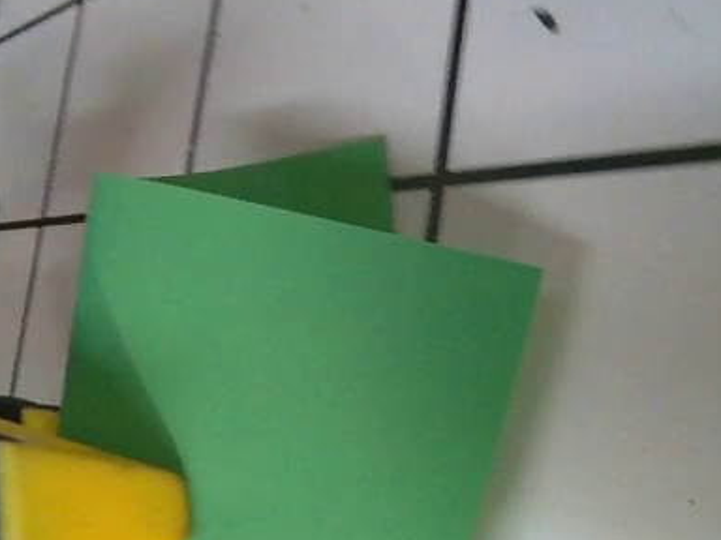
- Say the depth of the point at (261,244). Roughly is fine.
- The estimated depth of the point at (261,244) from the camera is 15 cm.
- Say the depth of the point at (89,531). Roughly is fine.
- The estimated depth of the point at (89,531) from the camera is 14 cm.
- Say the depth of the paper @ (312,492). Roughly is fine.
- The estimated depth of the paper @ (312,492) from the camera is 14 cm.
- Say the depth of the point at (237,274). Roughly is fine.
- The estimated depth of the point at (237,274) from the camera is 15 cm.
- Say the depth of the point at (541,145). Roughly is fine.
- The estimated depth of the point at (541,145) from the camera is 16 cm.
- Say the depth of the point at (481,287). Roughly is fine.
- The estimated depth of the point at (481,287) from the camera is 14 cm.
